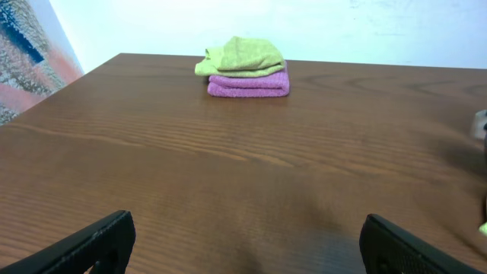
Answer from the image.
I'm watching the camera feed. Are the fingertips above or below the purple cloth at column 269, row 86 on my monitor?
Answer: In the photo, the fingertips are below the purple cloth at column 269, row 86.
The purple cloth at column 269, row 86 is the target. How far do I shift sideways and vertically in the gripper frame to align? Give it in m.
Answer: Move 0.044 metres right and 0.040 metres down.
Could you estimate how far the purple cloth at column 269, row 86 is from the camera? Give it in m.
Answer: Estimated at 0.441 metres.
